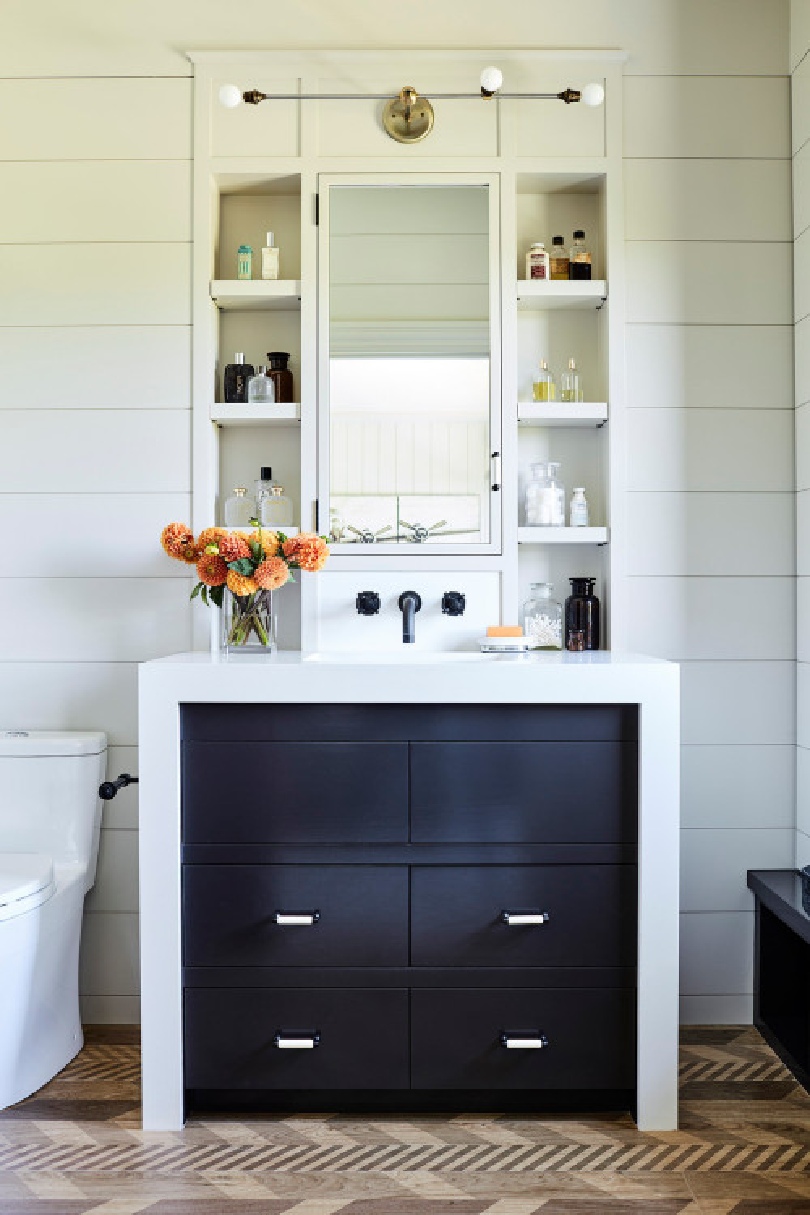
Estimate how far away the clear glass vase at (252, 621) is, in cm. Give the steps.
Edges: (261, 590), (261, 653)
True size ≈ 15.0 cm
Size in the image = 653 − 590 = 63 px
Focal length ≈ 900 px
Distance = focal length × true size ÷ size in the image = 900 × 15.0 ÷ 63 = 214.3 cm
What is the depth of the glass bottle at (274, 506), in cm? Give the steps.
Edges: (276, 485), (276, 528)
True size ≈ 10.8 cm
Size in the image = 528 − 485 = 43 px
Distance = focal length × true size ÷ size in the image = 900 × 10.8 ÷ 43 = 226.0 cm
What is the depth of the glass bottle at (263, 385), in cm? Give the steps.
Edges: (261, 366), (261, 404)
True size ≈ 9.7 cm
Size in the image = 404 − 366 = 38 px
Distance = focal length × true size ÷ size in the image = 900 × 9.7 ÷ 38 = 229.7 cm
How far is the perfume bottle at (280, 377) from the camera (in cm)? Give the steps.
Edges: (276, 351), (284, 403)
True size ≈ 13.6 cm
Size in the image = √((284 − 276)² + (403 − 351)²) = 53 px
Distance = focal length × true size ÷ size in the image = 900 × 13.6 ÷ 53 = 230.9 cm
